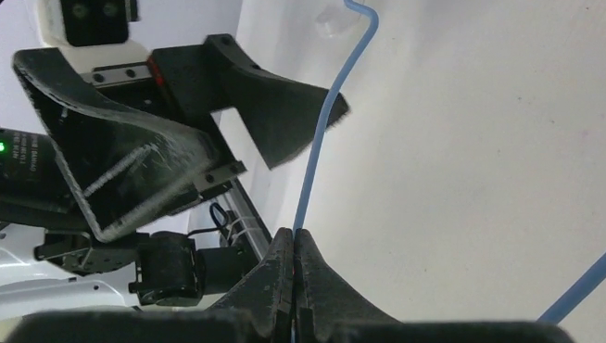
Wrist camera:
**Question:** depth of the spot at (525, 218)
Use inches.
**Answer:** 8.4 inches or so.

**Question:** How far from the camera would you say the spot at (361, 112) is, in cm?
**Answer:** It's about 34.6 centimetres away.

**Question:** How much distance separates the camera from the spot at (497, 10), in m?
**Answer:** Somewhere near 0.236 metres.

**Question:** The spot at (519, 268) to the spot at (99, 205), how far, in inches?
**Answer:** Around 8.7 inches, point to point.

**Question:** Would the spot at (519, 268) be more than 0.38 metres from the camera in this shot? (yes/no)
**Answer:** No.

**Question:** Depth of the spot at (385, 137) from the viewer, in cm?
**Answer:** It's roughly 31.7 centimetres from the lens.

